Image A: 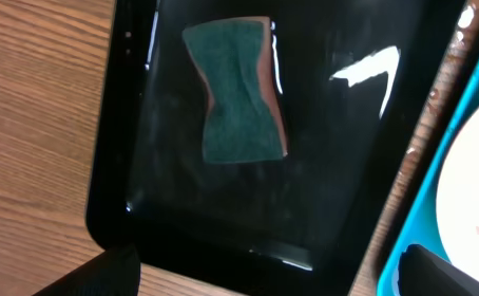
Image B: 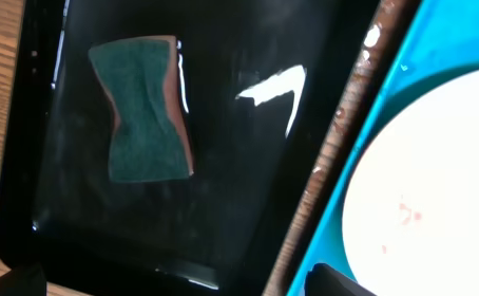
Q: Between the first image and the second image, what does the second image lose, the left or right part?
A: Left
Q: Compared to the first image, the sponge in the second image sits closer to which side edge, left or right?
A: Left
